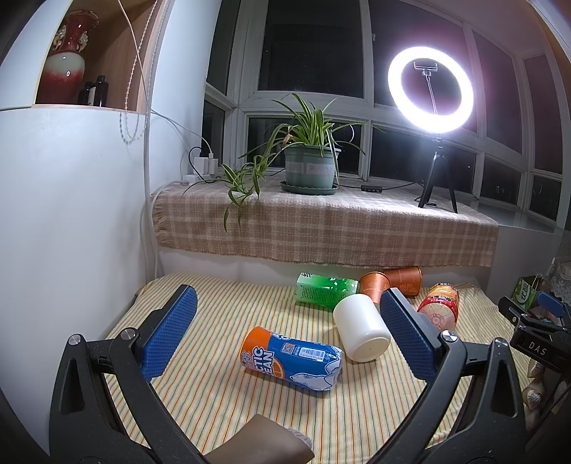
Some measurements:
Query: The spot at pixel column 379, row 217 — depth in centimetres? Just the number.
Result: 42.4
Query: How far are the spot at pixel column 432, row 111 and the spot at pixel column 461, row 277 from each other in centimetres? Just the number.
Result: 44.9
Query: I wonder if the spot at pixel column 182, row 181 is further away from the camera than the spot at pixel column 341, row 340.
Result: Yes
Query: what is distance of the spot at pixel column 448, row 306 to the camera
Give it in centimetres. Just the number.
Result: 27.9
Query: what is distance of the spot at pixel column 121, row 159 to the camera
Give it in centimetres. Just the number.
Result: 34.7
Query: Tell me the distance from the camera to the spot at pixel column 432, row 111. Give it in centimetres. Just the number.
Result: 41.8
